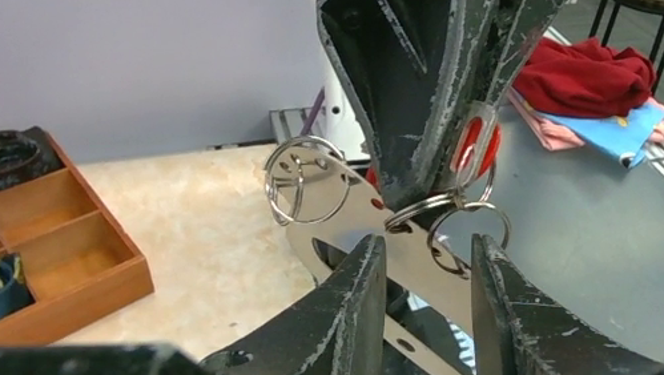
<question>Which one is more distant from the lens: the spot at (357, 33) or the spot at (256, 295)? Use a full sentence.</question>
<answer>Measured from the camera, the farther of the spot at (357, 33) and the spot at (256, 295) is the spot at (256, 295).</answer>
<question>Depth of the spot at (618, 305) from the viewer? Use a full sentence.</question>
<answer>The picture puts the spot at (618, 305) at a depth of 57 cm.</answer>
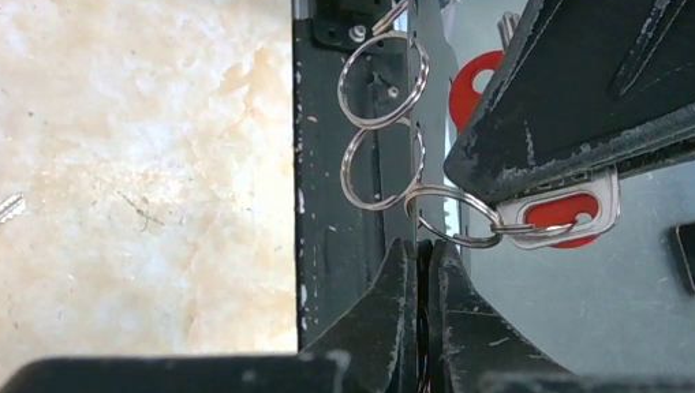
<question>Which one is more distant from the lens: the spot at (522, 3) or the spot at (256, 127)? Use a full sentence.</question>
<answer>Measured from the camera, the farther of the spot at (522, 3) and the spot at (256, 127) is the spot at (522, 3).</answer>
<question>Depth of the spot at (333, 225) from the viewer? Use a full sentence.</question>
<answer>The picture puts the spot at (333, 225) at a depth of 42 cm.</answer>
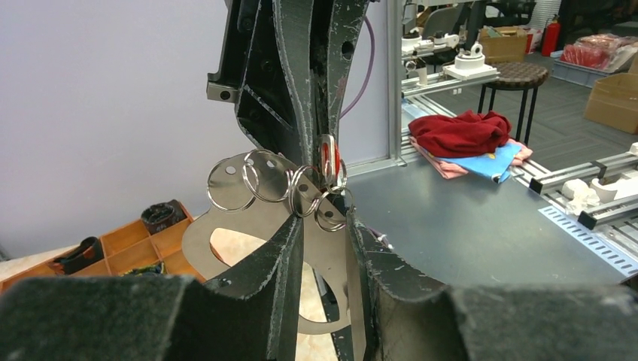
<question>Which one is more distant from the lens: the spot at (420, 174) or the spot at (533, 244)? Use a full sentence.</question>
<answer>Measured from the camera, the farther of the spot at (420, 174) and the spot at (533, 244) is the spot at (420, 174).</answer>
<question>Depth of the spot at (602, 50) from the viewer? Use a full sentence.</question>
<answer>The picture puts the spot at (602, 50) at a depth of 302 cm.</answer>
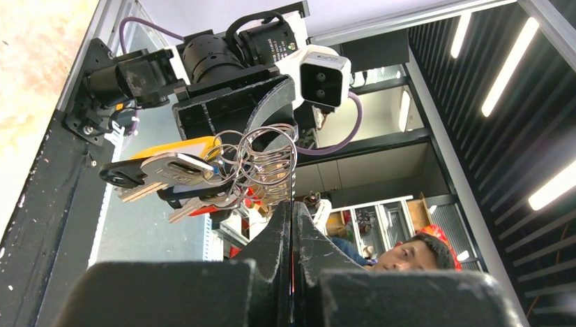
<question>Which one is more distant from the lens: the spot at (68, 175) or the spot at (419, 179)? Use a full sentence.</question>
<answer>Measured from the camera, the farther of the spot at (68, 175) and the spot at (419, 179) is the spot at (419, 179).</answer>
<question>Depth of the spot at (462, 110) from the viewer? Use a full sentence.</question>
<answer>The picture puts the spot at (462, 110) at a depth of 358 cm.</answer>
